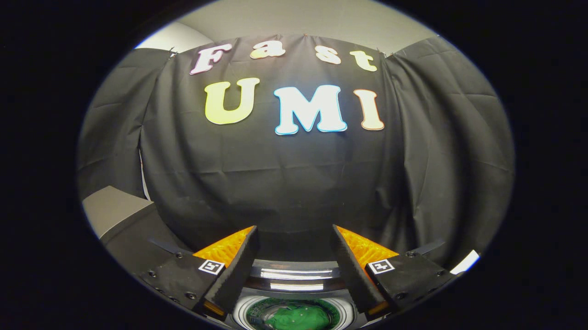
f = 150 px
I want to know how far the spot at pixel 379,181 is from the camera.
Answer: 79.7 cm.
What is the true 3D distance from the spot at pixel 245,164 to the spot at pixel 286,108?
Answer: 37.3 cm.
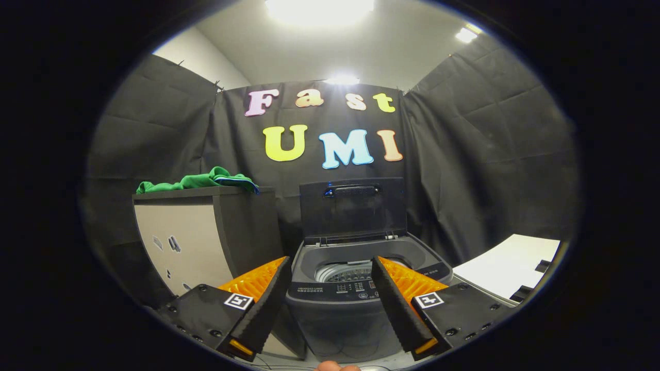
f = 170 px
I want to know how far the cabinet near 206,237 is from the camera.
Answer: 23.4 cm.
What is the true 3D distance from the cabinet near 206,237 to the spot at pixel 457,194?
Answer: 120.3 cm.
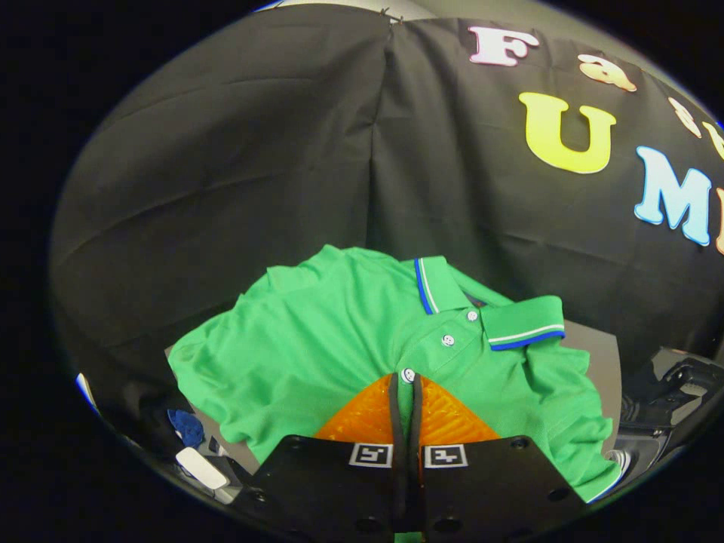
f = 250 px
I want to know how far the black cloth wall near 239,166 is from the camera.
Answer: 51.7 cm.
What is the true 3D distance from the black cloth wall near 239,166 to the spot at pixel 612,296?
Answer: 115.7 cm.
